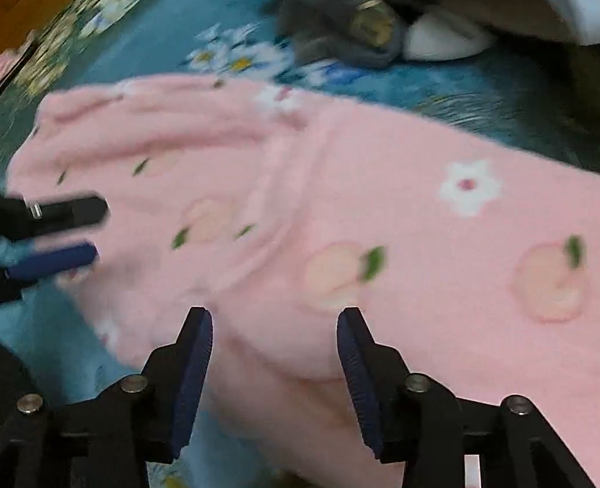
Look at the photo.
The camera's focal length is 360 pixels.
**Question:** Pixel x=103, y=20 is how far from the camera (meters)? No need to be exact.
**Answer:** Around 0.51 meters

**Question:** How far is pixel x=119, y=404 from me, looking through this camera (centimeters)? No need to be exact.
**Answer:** Around 7 centimeters

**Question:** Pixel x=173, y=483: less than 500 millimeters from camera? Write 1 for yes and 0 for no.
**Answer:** 1

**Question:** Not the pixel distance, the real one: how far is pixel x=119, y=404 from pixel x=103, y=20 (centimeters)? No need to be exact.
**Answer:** Around 72 centimeters

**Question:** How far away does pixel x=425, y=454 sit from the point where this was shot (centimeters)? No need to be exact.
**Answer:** Around 6 centimeters

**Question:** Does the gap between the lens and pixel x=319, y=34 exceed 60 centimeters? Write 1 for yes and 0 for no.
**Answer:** 0

